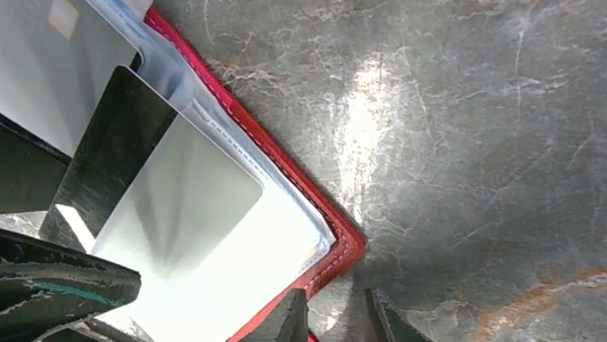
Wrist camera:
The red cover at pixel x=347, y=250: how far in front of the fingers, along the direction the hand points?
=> about 1.0 cm
